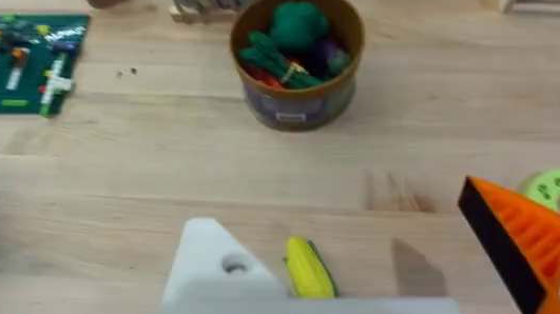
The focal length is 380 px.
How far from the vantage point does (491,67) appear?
0.475 meters

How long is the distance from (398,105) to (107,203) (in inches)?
14.07

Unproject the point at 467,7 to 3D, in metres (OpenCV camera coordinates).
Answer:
(0.252, -0.200, 0.517)

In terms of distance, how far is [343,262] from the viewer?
39.1 centimetres

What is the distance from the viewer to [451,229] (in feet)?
1.303

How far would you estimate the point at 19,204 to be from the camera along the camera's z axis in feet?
1.452

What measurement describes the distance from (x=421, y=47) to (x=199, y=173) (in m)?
0.321

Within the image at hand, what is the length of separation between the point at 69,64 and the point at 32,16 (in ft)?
0.390

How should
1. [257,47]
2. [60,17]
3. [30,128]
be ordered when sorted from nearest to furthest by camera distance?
[257,47]
[30,128]
[60,17]

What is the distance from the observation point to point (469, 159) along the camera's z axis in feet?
1.400

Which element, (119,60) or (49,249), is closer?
(49,249)

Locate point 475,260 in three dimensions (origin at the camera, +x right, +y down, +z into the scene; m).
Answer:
(0.198, 0.105, 0.383)

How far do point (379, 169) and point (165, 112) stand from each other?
26.8 cm

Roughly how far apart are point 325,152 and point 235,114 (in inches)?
4.74

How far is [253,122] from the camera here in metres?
0.467

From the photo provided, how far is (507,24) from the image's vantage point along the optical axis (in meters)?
0.501

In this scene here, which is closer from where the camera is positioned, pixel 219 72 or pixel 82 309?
pixel 82 309

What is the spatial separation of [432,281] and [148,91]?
1.318 ft

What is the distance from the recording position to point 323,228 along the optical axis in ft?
1.336

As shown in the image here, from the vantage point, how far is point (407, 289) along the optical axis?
1.237 feet

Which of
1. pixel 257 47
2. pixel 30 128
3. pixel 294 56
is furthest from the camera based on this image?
pixel 30 128

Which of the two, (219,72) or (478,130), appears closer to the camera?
(478,130)

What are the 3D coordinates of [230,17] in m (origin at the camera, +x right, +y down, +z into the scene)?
(-0.067, -0.191, 0.532)
